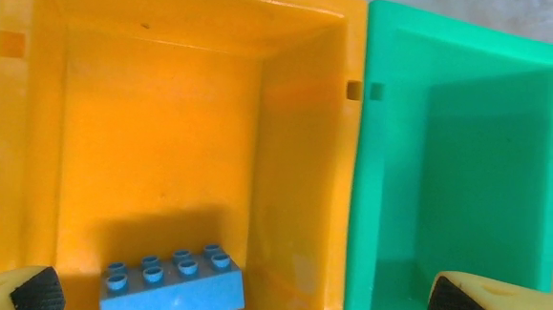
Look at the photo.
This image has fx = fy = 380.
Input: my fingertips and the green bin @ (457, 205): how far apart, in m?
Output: The distance from the fingertips to the green bin @ (457, 205) is 0.183 m.
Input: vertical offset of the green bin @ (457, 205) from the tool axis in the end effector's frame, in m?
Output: The gripper's vertical error to the green bin @ (457, 205), expressed in its own frame, is 0.056 m down.
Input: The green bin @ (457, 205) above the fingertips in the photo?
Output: Yes.
